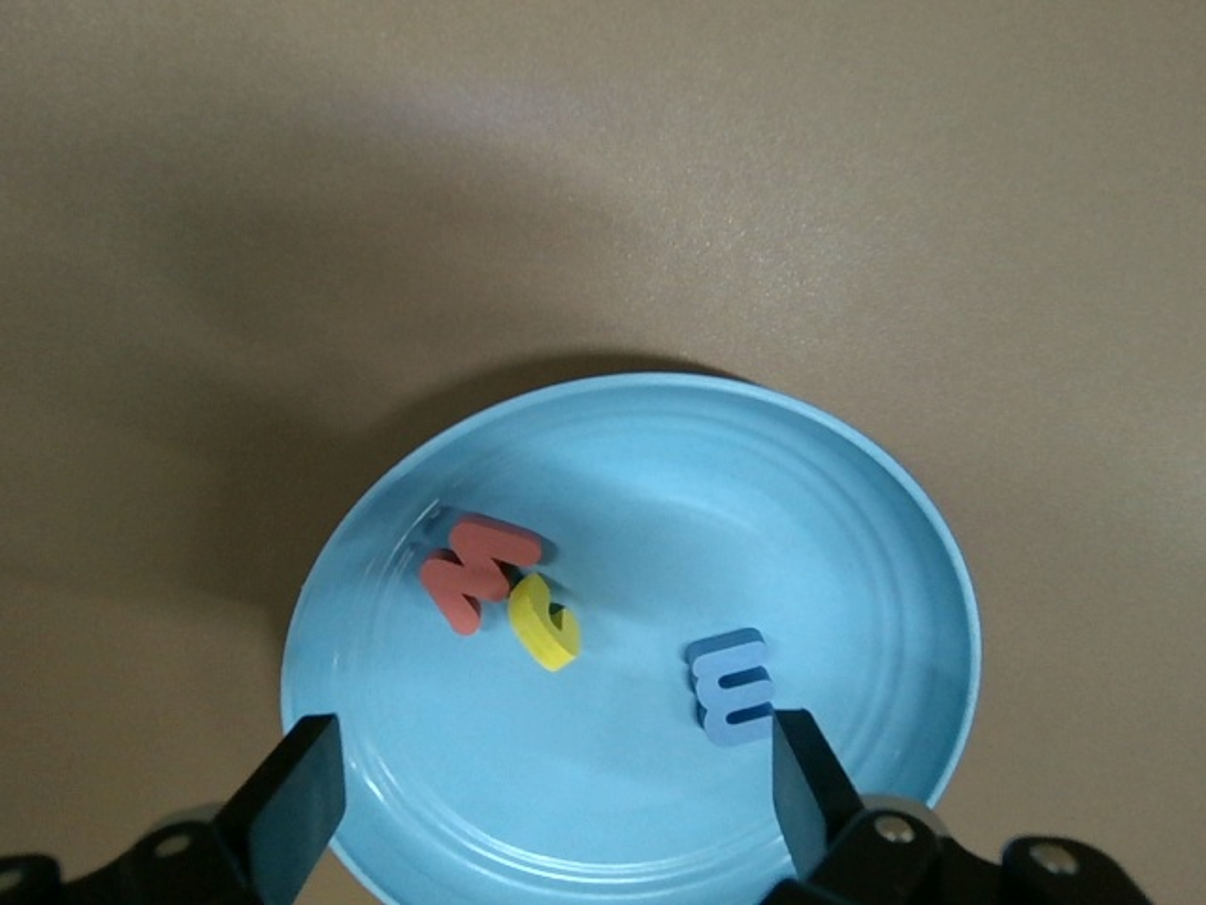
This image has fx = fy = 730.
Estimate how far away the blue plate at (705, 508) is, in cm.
19.7
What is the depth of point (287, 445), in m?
0.197
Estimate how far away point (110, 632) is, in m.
0.209
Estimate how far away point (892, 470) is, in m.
0.186
